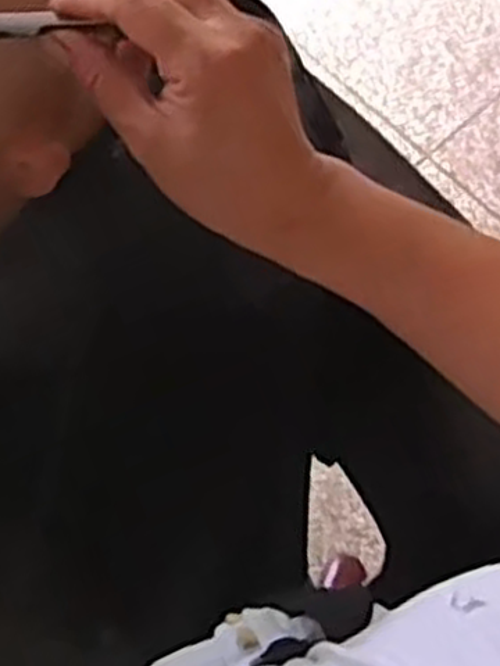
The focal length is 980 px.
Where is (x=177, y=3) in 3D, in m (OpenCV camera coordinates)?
(-0.026, -0.118, 0.342)

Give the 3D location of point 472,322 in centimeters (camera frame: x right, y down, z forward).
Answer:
(8.5, -0.5, 38.5)

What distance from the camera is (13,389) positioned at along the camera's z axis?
0.58m

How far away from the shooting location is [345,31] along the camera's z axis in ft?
5.57

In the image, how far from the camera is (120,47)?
36.3 centimetres

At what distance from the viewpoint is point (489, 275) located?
379 millimetres

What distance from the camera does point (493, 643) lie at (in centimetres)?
28.9

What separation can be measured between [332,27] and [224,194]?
4.664ft

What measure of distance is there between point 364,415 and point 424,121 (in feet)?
3.38

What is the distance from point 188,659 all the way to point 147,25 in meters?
0.29

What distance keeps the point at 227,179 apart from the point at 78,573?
372 mm

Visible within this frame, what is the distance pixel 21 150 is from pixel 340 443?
1.271 feet

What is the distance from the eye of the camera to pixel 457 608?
1.003 ft

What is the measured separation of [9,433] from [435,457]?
30.2 cm

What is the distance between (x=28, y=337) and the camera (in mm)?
579

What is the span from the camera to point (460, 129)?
1.65 meters

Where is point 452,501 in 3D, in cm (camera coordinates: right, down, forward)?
(14.0, 11.6, 71.1)

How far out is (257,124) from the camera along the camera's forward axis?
35.5 centimetres
